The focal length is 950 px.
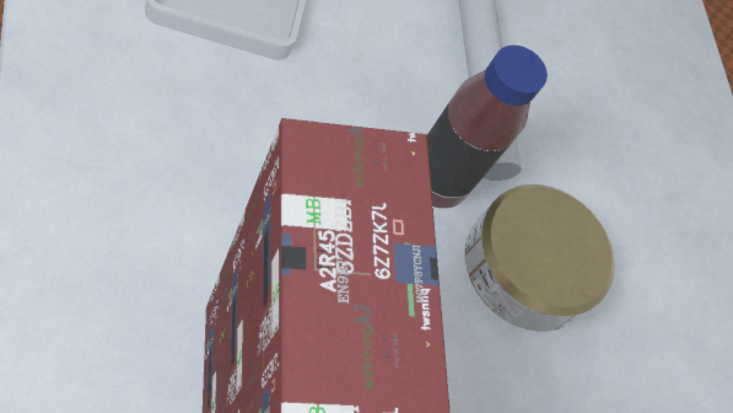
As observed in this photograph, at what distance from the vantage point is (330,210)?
34.1 centimetres

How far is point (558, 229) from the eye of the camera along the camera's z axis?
57.6 centimetres

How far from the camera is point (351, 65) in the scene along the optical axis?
2.069 ft

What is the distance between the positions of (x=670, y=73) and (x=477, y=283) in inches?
9.94

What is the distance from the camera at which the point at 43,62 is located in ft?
1.86

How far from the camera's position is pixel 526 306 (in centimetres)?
55.2

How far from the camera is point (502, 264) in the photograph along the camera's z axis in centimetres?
55.4

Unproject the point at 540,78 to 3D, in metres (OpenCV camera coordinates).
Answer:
(0.091, -0.067, 0.504)

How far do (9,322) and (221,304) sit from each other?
12.0 cm

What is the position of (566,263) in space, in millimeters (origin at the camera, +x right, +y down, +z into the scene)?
(117, 33, 567)

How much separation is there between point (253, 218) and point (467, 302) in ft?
0.71

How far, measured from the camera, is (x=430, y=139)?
1.859 feet

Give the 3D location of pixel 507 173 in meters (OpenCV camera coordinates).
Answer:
(0.090, -0.021, 0.613)

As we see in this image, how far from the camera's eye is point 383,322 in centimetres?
32.7

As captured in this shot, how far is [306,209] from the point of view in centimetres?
33.8
